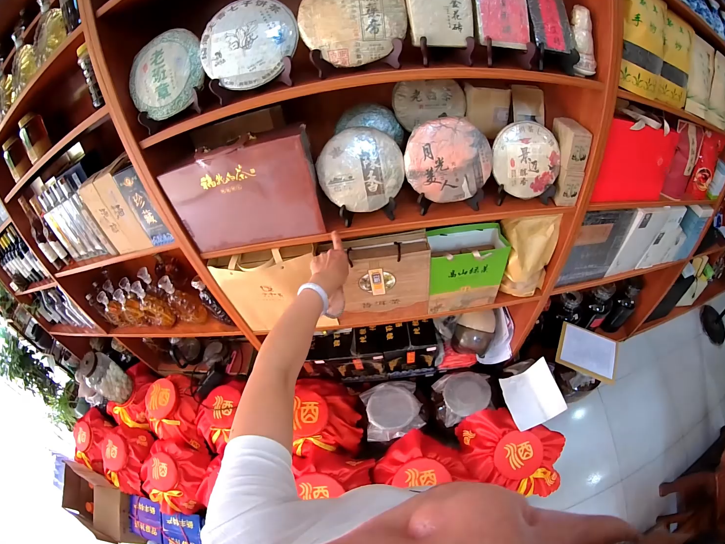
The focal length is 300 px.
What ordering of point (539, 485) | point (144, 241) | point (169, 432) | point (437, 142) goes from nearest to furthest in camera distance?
point (437, 142)
point (144, 241)
point (539, 485)
point (169, 432)

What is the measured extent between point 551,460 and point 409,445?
0.536m

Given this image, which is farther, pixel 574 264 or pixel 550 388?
pixel 550 388

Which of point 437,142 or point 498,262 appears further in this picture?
point 498,262

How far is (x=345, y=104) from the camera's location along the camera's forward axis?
2.406 feet

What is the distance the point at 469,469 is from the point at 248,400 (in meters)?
0.928

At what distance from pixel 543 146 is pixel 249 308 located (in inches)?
33.28

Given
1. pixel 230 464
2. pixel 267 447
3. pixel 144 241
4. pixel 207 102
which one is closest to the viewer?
pixel 230 464

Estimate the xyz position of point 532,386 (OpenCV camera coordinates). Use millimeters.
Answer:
(658, 449, 979)

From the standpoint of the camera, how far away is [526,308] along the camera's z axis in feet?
3.143

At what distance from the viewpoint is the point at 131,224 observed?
59.0cm

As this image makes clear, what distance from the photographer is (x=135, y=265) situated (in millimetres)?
941

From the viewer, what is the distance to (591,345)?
1.010m

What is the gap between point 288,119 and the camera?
603 millimetres

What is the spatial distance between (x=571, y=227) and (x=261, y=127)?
31.76 inches

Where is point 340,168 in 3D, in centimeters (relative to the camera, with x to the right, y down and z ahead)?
(-4.4, -20.7, 58.1)

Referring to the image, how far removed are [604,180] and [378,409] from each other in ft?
3.429

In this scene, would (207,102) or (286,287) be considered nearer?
(207,102)

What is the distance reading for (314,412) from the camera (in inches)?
40.58

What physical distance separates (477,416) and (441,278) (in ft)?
1.979

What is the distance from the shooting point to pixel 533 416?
35.34 inches

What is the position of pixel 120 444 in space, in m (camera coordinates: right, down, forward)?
(-1.101, 0.793, 0.866)

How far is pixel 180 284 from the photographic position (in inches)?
40.53
